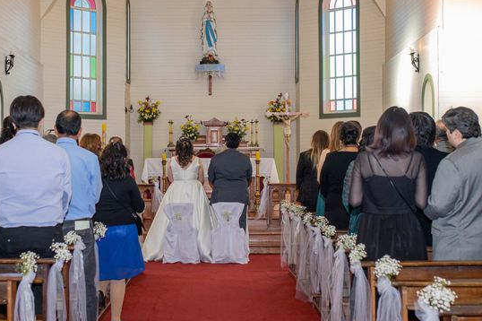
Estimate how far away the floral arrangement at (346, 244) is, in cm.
466.0
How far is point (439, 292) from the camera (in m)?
3.27
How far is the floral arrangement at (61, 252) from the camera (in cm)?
433.2
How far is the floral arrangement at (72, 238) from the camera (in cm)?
491.4
